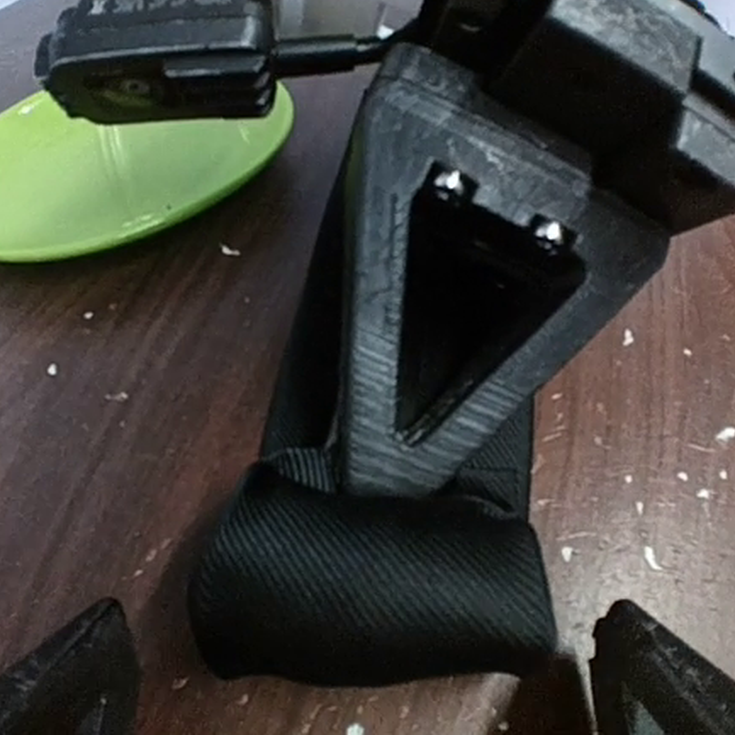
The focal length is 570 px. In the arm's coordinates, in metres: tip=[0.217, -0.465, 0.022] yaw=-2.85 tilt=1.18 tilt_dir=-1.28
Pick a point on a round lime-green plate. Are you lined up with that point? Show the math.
Round lime-green plate: pixel (44, 184)
Going straight down, the gripper lands at: (365, 641)
Offset right in the image ≈ -0.132 m
Offset up in the image ≈ 0.162 m
Image right, in the arm's axes = (cos(yaw), sin(yaw)) = (cos(-2.85), sin(-2.85)) = (-0.958, -0.287)
Image up, in the arm's axes = (-sin(yaw), cos(yaw)) = (0.287, -0.958)
Move = offset right · image right + offset up · image up = -0.132 · (-0.958, -0.287) + 0.162 · (0.287, -0.958) = (0.173, -0.117) m
Target = tip + move = (0.217, -0.465) + (0.173, -0.117) = (0.390, -0.582) m
Distance to move = √(0.173² + (-0.117)²) = 0.209 m
Lined up (within 0.02 m)? 0.209 ≥ 0.02, so no
